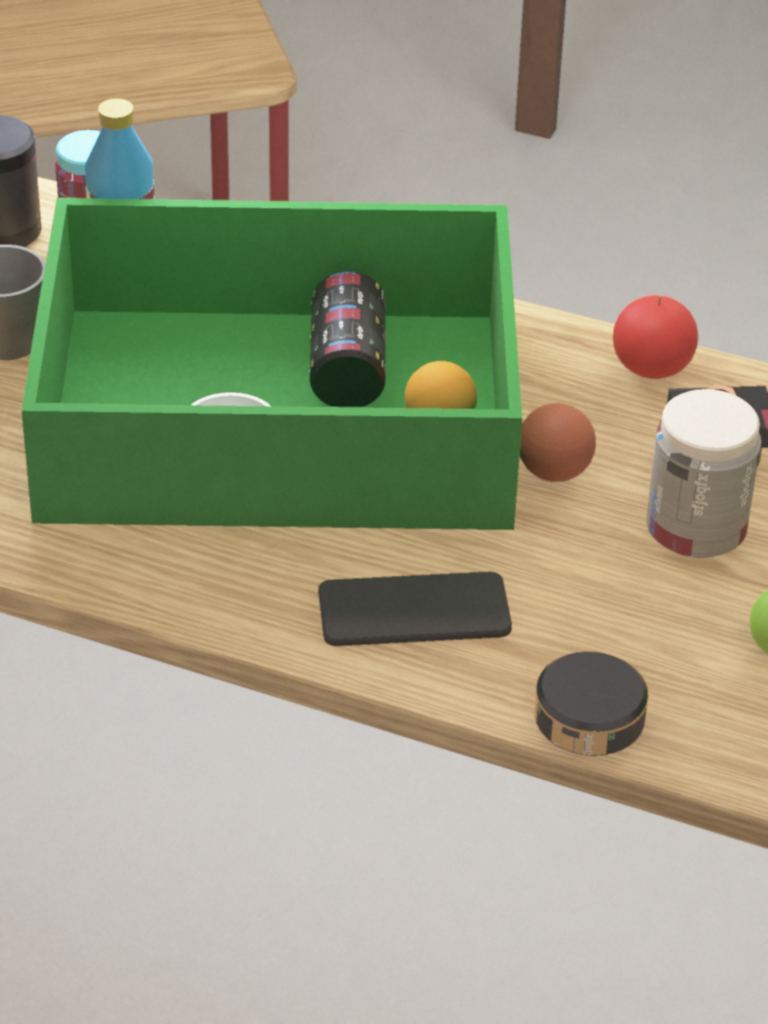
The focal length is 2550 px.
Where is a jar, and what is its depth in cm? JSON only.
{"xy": [703, 473], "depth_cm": 203.4}
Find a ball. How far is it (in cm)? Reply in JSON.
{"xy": [557, 442], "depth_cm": 212.4}
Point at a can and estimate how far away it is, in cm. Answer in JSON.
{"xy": [591, 703], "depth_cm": 192.3}
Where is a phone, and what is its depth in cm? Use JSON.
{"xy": [414, 608], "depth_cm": 203.6}
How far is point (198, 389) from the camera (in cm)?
224.9
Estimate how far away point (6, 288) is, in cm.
229.7
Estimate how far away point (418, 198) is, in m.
4.10
